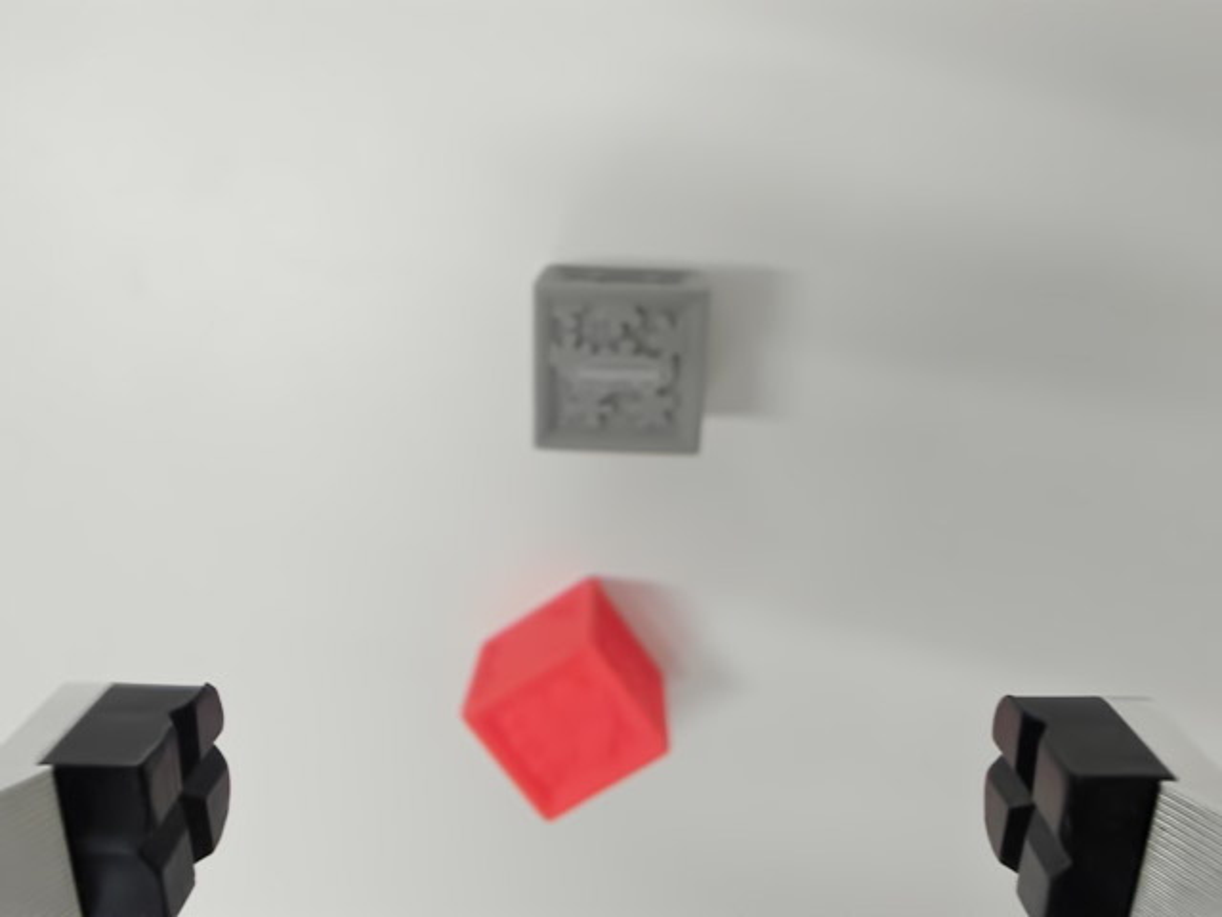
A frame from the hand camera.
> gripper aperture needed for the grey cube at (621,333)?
Roughly 0.053 m.
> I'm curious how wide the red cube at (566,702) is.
Roughly 0.071 m.
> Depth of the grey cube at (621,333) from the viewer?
Roughly 0.303 m.
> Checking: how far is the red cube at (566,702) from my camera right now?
Roughly 0.338 m.
